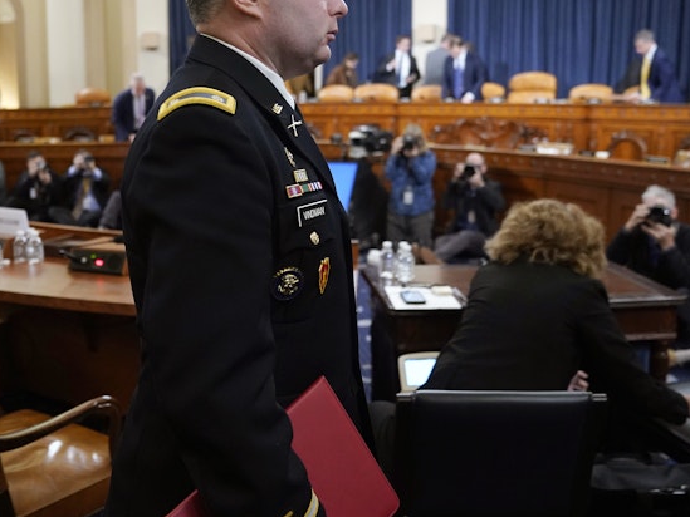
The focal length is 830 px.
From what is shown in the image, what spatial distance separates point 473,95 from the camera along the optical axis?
8.74m

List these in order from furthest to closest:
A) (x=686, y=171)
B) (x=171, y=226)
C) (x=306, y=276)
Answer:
1. (x=686, y=171)
2. (x=306, y=276)
3. (x=171, y=226)

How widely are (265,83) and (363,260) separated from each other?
5.56 m

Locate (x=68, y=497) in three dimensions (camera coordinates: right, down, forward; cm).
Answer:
(-67, 58, 199)

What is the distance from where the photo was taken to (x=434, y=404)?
5.53 ft

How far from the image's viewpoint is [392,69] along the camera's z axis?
9.69 metres

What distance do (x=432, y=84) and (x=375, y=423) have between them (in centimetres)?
771

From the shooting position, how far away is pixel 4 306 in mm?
2752

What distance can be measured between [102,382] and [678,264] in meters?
2.63

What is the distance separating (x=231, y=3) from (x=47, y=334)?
8.28 ft

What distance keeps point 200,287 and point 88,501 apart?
1426mm

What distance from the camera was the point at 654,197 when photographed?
4121mm

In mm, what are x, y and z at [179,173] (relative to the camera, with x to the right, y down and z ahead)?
(-173, -89, 858)

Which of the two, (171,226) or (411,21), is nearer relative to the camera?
(171,226)

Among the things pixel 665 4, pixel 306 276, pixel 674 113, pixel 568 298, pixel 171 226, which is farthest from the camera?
pixel 665 4

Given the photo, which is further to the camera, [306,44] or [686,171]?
[686,171]

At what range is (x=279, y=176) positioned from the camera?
0.95 metres

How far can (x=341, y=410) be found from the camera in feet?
3.44

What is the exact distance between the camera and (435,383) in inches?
84.3

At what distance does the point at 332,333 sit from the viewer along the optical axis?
1060 millimetres

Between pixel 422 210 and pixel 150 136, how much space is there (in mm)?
5374

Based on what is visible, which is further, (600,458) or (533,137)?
(533,137)

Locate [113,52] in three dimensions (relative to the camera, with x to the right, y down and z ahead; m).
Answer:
(-3.21, -2.87, 11.32)
